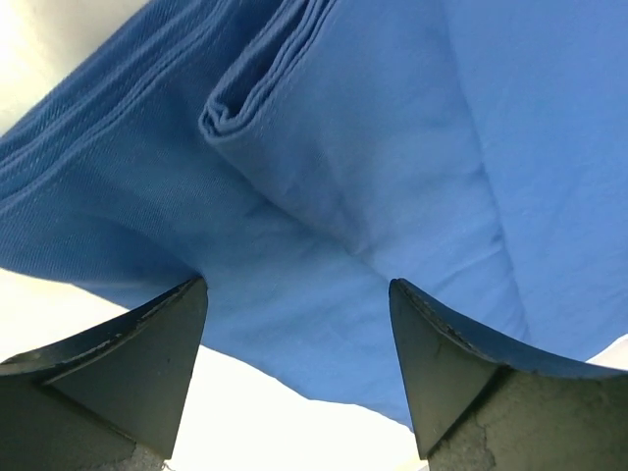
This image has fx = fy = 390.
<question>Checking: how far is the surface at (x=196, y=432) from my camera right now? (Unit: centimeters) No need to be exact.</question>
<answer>27</answer>
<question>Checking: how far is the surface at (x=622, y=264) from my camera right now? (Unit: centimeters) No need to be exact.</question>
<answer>38</answer>
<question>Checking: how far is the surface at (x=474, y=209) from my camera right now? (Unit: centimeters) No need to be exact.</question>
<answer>22</answer>
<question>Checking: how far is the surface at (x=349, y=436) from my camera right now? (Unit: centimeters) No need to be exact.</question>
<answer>41</answer>
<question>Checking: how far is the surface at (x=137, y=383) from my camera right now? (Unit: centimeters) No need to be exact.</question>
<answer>9</answer>
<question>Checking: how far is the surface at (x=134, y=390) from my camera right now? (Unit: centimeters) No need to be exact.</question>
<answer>9</answer>
